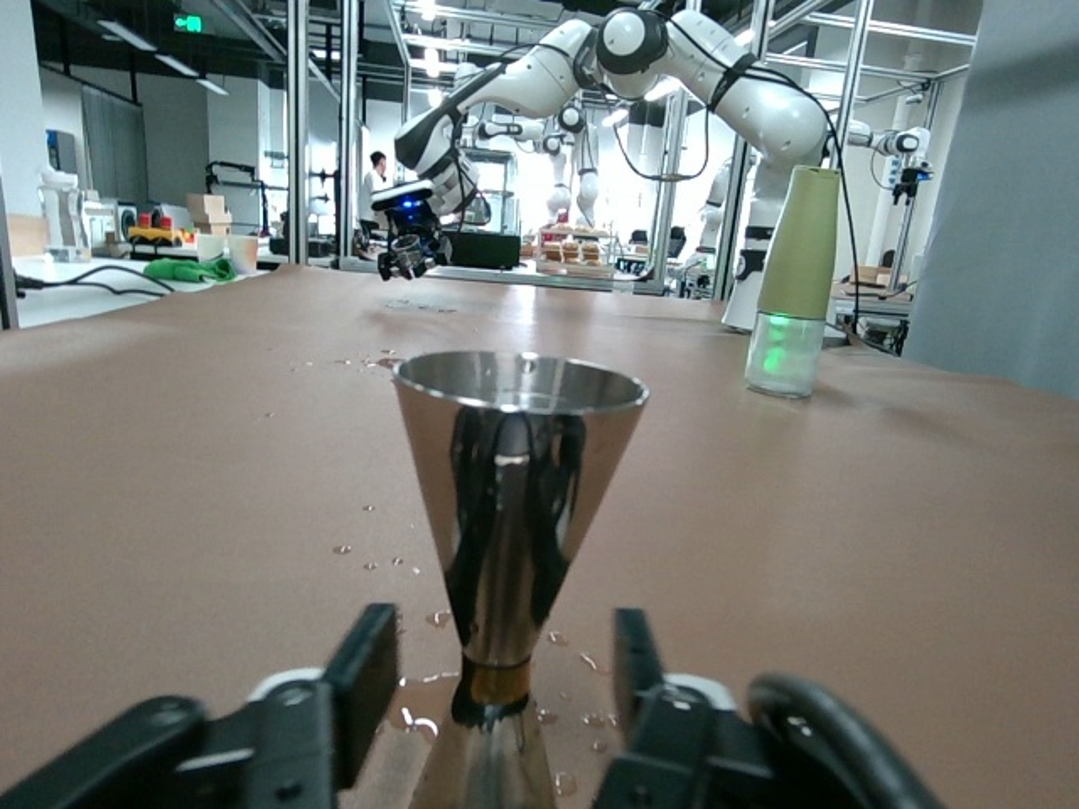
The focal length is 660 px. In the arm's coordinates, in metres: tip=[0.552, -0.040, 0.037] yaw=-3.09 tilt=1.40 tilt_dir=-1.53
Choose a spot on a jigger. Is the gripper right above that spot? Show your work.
Jigger: at (518, 437)
Spot straight below the gripper: (497, 786)
Gap right in the image ~ 0.002 m
Gap up in the image ~ -0.039 m (measured in the arm's xy plane; from this camera angle, the point appears above the landing spot)
Image right, in the arm's axes = (cos(yaw), sin(yaw)) = (cos(-3.09), sin(-3.09)) = (-0.999, -0.052)
Image up, in the arm's axes = (-sin(yaw), cos(yaw)) = (0.052, -0.999)
Move = gap right * image right + gap up * image up = 0.002 * (-0.999, -0.052) + (-0.039) * (0.052, -0.999) = (-0.004, 0.039) m
New position = tip + move = (0.552, -0.040) + (-0.004, 0.039) = (0.548, -0.001) m
Distance to move = sqrt((-0.004)**2 + 0.039**2) = 0.039 m
Lined up (within 0.02 m)? 0.039 >= 0.02, so no
